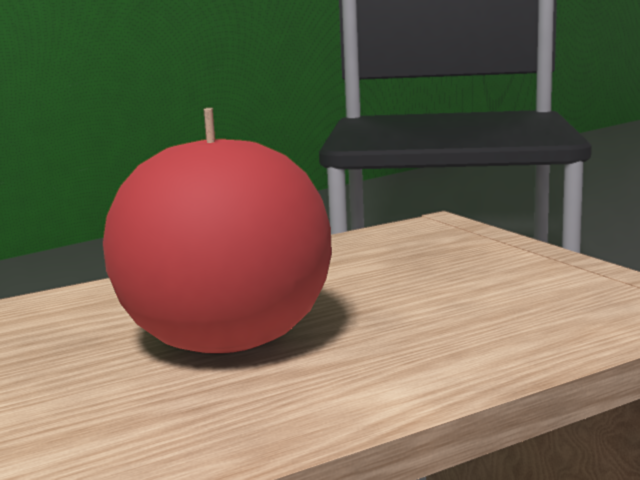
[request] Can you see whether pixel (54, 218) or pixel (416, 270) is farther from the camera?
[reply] Pixel (54, 218).
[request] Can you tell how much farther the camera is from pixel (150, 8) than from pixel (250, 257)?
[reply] About 2454 millimetres.
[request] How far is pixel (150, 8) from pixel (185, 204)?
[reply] About 2599 millimetres.
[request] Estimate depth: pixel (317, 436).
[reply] About 223 millimetres.
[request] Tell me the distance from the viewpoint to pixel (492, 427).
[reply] About 236 millimetres.
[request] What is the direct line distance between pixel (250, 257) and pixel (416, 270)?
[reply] About 119 millimetres.
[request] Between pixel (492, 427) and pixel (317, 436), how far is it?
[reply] About 49 millimetres.
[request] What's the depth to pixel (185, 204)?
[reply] About 245 millimetres.
